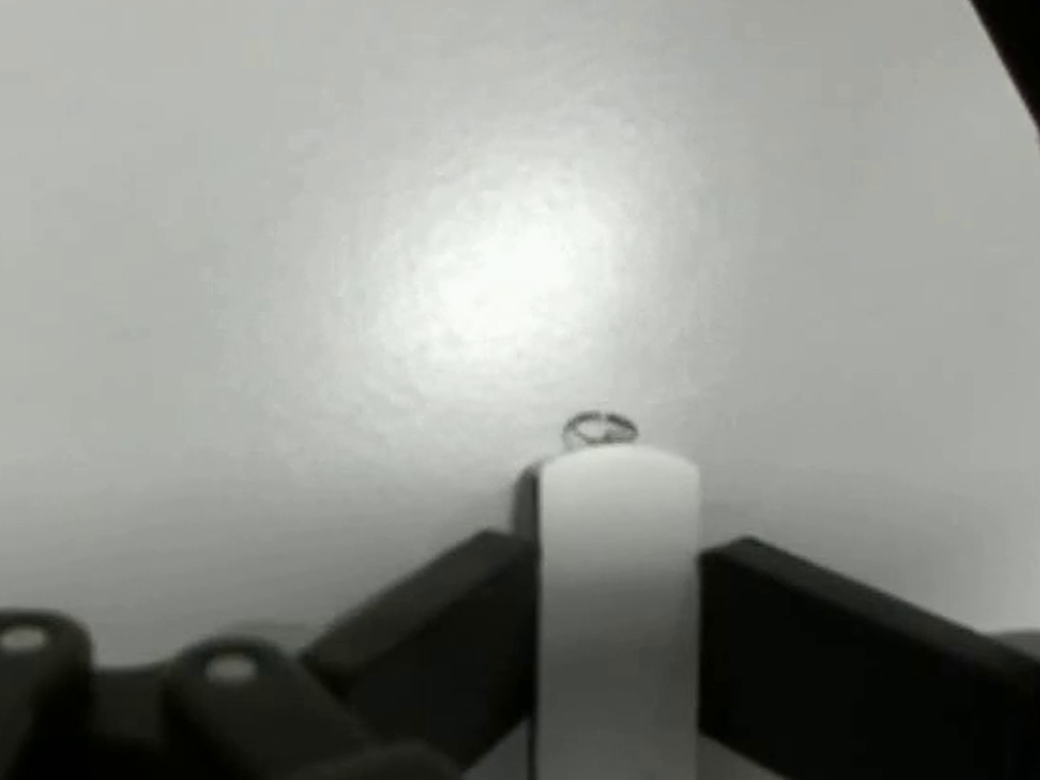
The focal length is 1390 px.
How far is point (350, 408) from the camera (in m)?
0.179
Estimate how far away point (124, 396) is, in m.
0.180
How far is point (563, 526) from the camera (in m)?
0.168
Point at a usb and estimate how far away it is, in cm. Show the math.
Pixel: (615, 720)
Edge pixels: (537, 669), (698, 669)
Apparent size = 698 − 537 = 161 px
Real size ≈ 1.9 cm
Distance from the camera = focal length × real size ÷ apparent size = 1390 × 1.9 ÷ 161 = 16.4 cm
